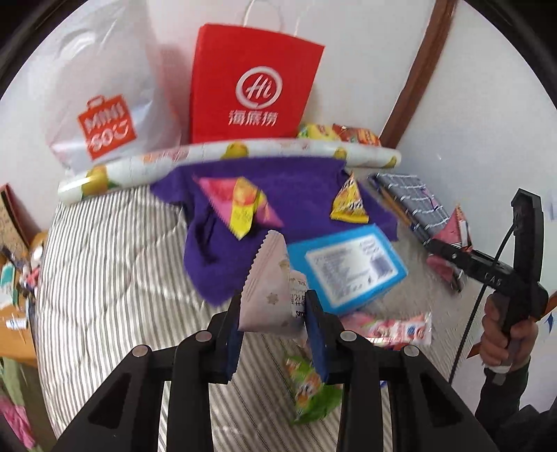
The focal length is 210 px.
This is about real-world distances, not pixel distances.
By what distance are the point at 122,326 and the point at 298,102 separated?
1.552ft

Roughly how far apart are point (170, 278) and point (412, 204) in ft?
1.586

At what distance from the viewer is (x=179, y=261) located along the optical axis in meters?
0.250

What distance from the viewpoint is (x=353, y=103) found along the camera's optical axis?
0.536 m

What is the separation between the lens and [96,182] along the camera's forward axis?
24.4cm

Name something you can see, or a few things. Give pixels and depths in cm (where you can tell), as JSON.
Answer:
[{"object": "white plastic bag", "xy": [104, 104]}, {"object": "pink-and-yellow packet", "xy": [240, 204], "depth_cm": 25.0}, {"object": "pale packet", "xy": [269, 288], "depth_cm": 10.1}, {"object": "green packet", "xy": [310, 393], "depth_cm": 14.4}, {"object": "lemon-print paper roll", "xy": [229, 156], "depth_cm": 34.2}, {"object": "red paper bag", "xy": [253, 83], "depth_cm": 30.1}]

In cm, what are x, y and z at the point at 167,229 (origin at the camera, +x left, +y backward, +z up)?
(15.0, -27.4, 1.7)

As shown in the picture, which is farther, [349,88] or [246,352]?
[349,88]

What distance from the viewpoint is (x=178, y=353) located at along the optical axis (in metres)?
0.062

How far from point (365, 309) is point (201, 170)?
32.9 centimetres

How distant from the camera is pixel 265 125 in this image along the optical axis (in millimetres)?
385

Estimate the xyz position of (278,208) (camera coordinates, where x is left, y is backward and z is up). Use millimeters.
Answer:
(-6, -341, 55)

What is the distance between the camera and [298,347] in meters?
0.216

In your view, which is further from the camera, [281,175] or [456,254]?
[281,175]

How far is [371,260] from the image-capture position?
0.784 ft

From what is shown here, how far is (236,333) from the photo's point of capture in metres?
0.086

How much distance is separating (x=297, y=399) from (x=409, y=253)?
0.339 m

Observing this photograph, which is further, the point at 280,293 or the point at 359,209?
the point at 359,209
